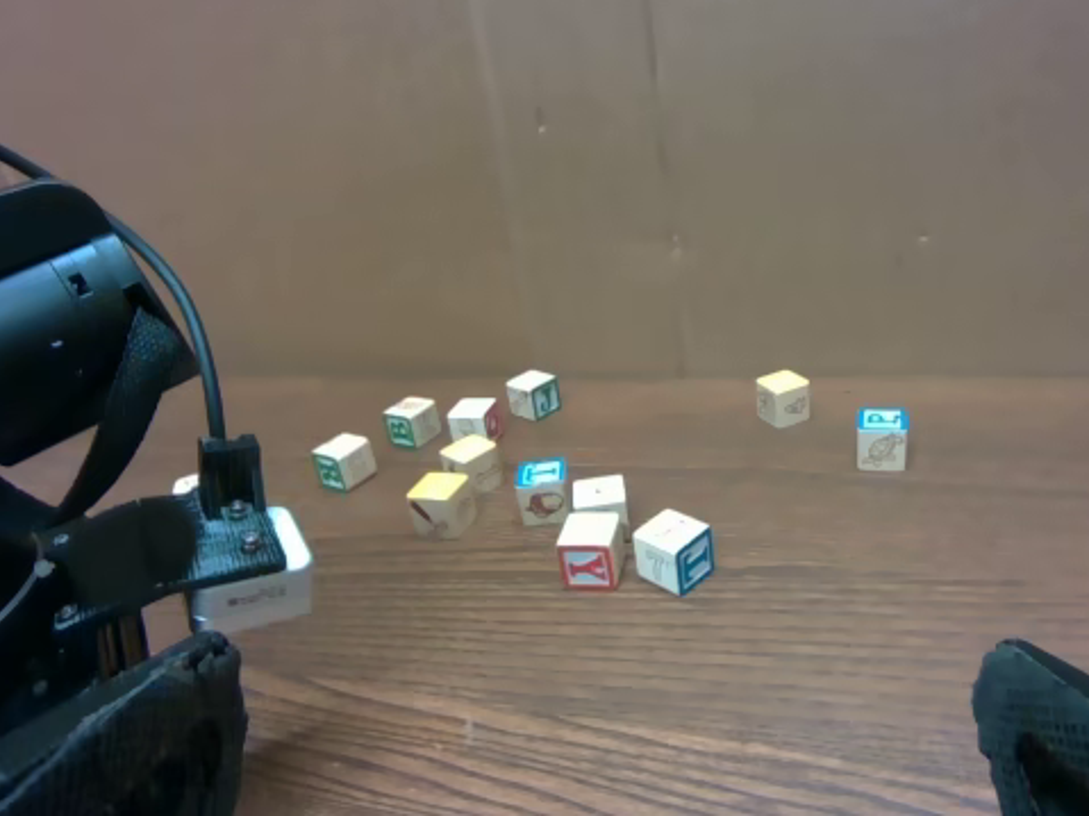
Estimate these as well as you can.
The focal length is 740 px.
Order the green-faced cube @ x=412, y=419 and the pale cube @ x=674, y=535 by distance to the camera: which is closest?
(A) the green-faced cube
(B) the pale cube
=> (B) the pale cube
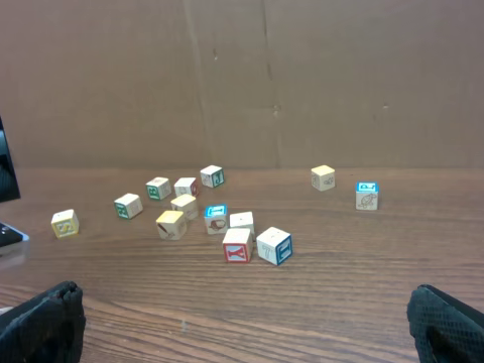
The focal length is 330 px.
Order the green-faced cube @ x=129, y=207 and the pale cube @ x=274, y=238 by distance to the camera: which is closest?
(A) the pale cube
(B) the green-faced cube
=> (A) the pale cube
